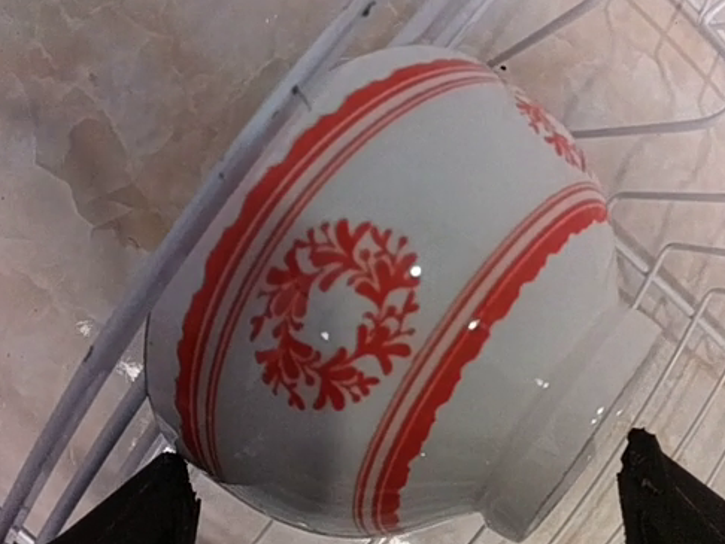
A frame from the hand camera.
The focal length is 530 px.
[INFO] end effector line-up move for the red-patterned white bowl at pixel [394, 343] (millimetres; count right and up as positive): -2, 36
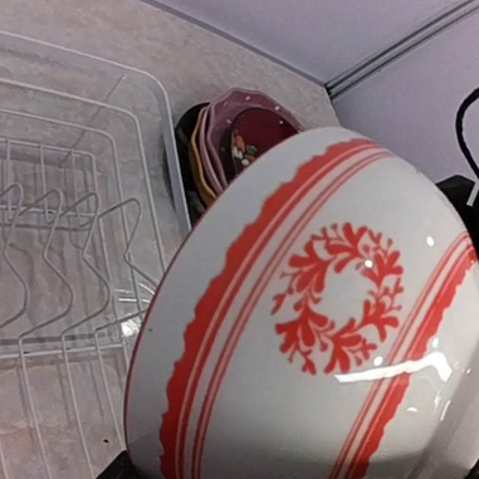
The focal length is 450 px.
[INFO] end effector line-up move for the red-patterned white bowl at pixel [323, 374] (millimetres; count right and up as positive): 5, 38
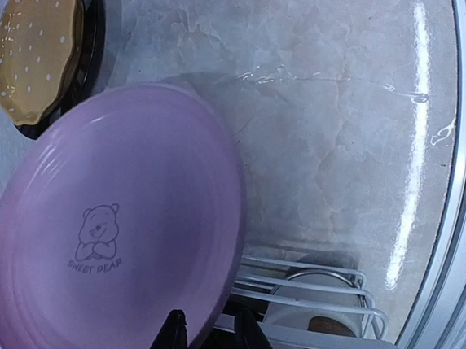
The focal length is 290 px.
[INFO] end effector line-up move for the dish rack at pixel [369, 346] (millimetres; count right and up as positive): 67, -18
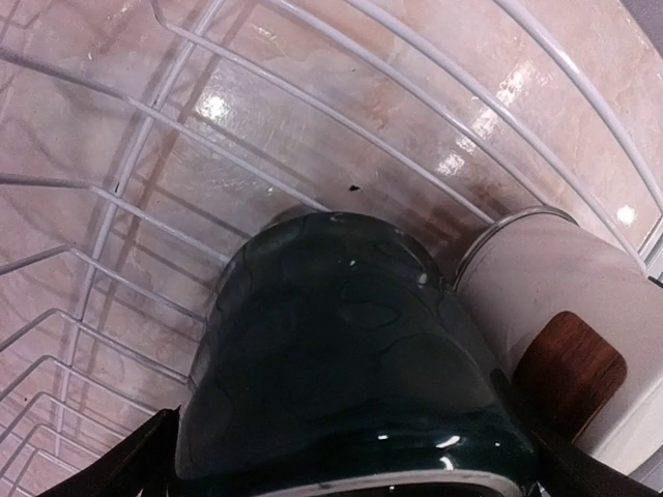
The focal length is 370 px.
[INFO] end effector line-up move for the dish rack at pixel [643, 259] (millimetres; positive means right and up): 200, 3
